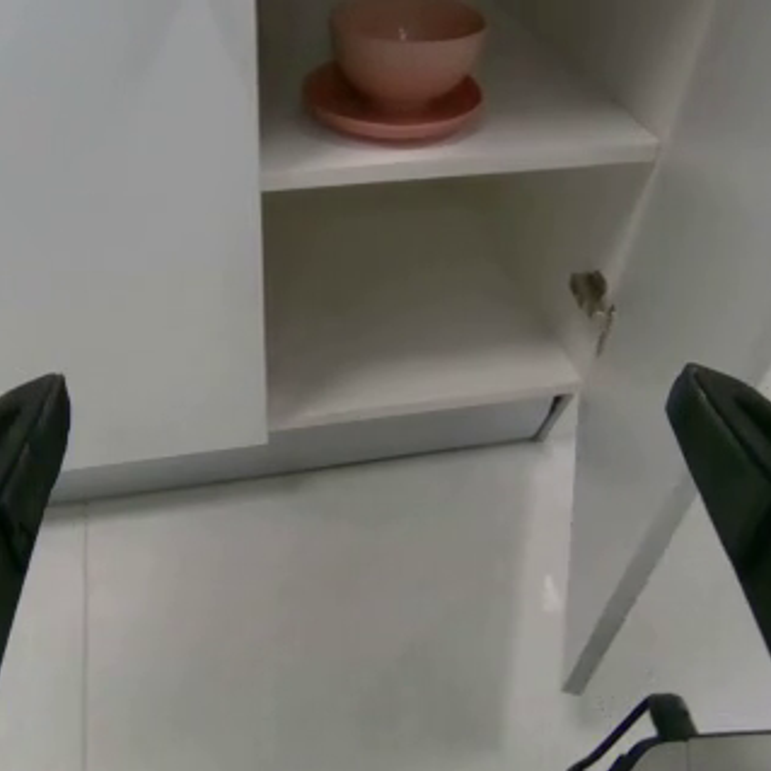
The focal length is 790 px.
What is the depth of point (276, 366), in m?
0.92
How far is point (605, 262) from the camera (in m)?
0.83
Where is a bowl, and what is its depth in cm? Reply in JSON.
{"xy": [400, 59], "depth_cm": 68.4}
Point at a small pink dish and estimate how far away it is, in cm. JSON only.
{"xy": [339, 107], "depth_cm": 71.5}
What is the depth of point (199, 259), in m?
0.69
